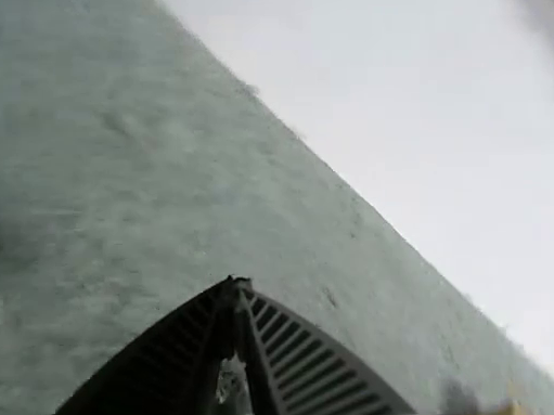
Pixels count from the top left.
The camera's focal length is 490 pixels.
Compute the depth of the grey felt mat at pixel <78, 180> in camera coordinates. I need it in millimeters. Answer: Maybe 255 mm.
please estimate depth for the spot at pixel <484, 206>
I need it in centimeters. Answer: The depth is 48.2 cm.
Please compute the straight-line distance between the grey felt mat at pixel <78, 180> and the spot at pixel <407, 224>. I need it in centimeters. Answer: Best guess: 34.8 cm.
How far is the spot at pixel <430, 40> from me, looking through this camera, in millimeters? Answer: About 412 mm.
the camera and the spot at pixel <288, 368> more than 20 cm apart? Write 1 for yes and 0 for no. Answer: 0
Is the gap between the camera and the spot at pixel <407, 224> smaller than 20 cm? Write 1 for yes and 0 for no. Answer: 0
